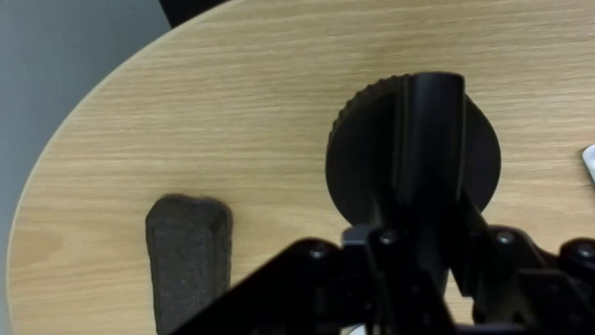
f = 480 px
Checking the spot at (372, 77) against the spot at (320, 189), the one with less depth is the spot at (372, 77).
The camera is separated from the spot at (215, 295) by 35.1cm.
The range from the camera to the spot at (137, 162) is 33.7cm.
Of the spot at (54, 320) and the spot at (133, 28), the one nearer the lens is the spot at (54, 320).
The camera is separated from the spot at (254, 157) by 31.8cm.
